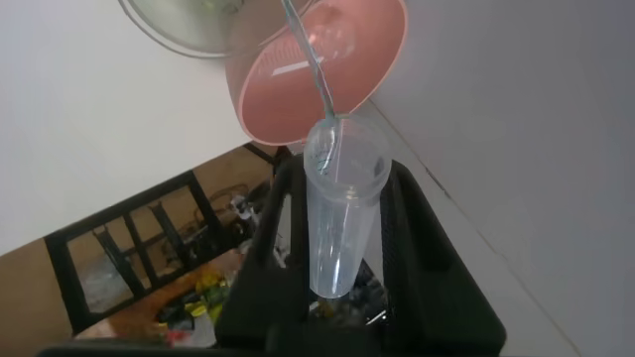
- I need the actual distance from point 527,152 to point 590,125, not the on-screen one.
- 5.8 centimeters
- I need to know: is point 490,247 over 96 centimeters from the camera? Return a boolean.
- False
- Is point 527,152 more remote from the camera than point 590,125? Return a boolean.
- True
